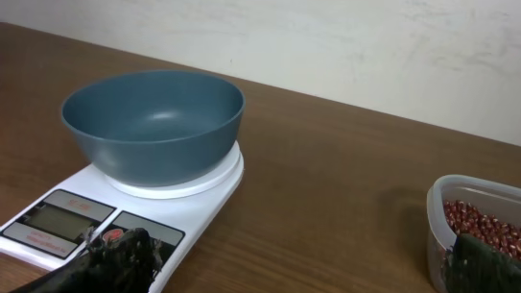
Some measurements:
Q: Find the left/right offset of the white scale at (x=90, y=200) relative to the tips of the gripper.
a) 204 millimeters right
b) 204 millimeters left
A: b) 204 millimeters left
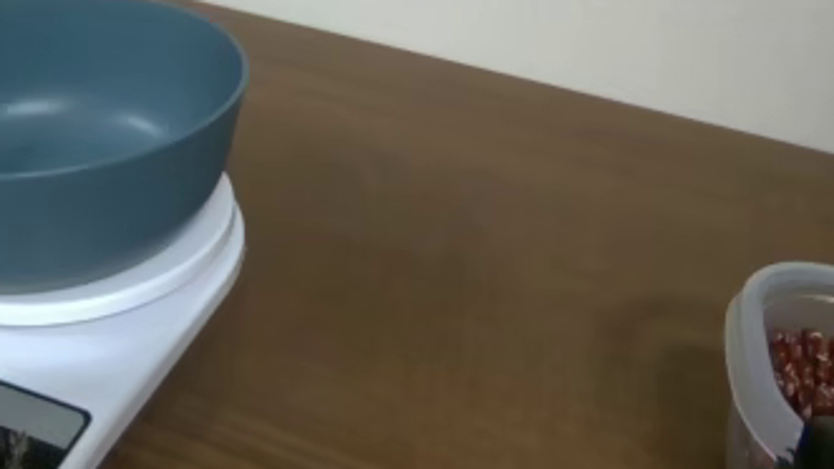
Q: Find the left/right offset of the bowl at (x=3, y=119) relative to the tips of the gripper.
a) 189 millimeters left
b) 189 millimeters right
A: a) 189 millimeters left
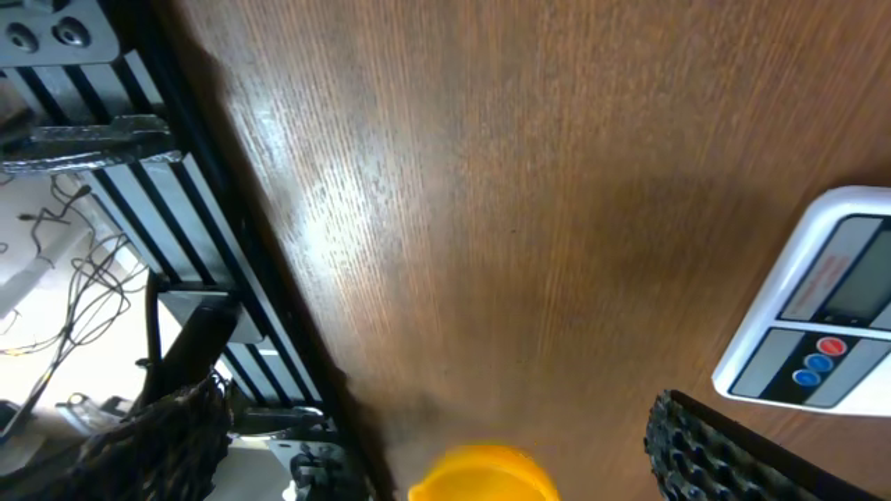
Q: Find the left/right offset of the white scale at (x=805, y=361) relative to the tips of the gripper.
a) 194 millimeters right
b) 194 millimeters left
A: a) 194 millimeters right
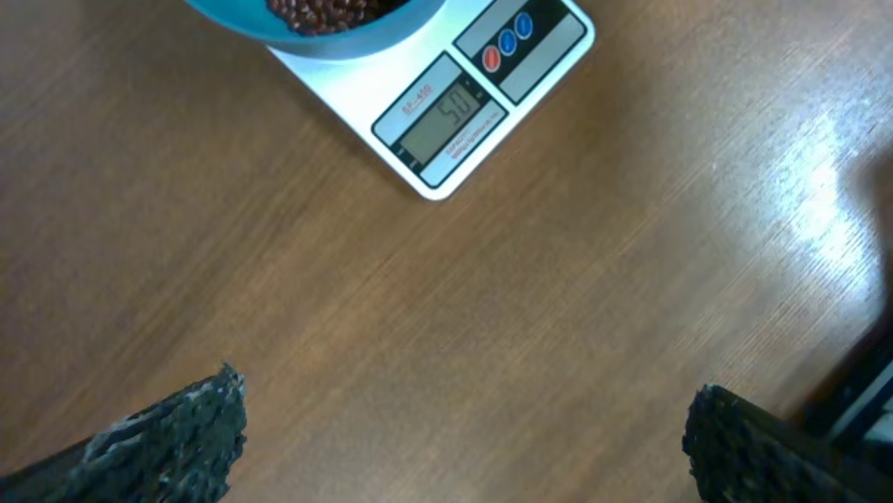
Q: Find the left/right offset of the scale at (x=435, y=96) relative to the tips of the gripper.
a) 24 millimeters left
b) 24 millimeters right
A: a) 24 millimeters left
